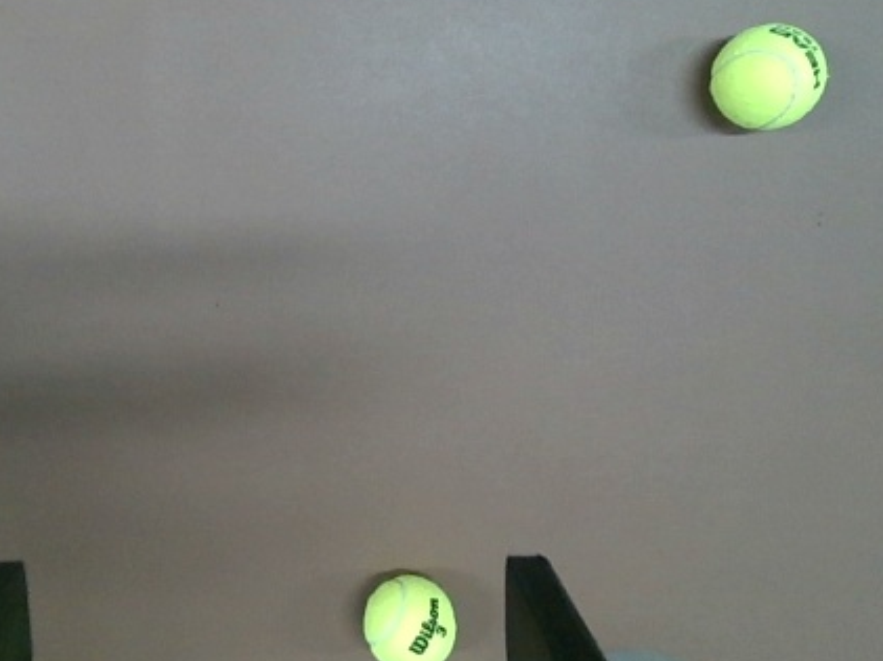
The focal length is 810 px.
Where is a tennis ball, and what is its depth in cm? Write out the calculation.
Position in the image: (770, 72)
Opposite edges: (745, 30), (791, 122)
Apparent size = √((791 - 745)² + (122 - 30)²) = 103 px
Actual size ≈ 6.4 cm
Distance = focal length · actual size / apparent size = 810 · 6.4 / 103 = 50.3 cm
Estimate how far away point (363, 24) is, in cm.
54.7
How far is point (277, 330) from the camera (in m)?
0.593
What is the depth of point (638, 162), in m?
0.557
